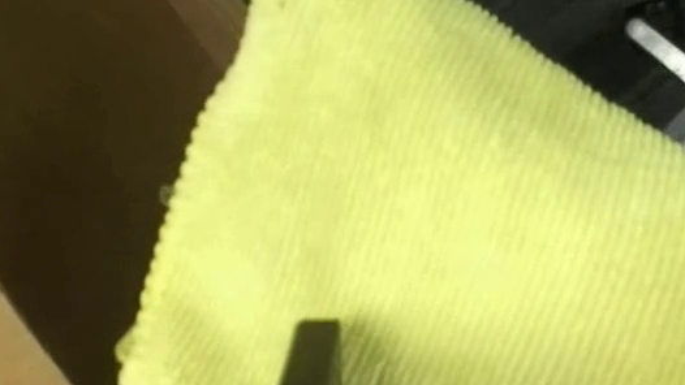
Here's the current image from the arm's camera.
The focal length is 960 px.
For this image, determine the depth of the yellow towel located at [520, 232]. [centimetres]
15.0 centimetres
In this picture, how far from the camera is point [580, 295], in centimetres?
14.6 centimetres
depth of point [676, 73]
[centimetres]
108.4 centimetres
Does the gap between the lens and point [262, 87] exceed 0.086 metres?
yes
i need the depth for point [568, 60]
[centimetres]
122.5 centimetres
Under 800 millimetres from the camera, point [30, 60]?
yes
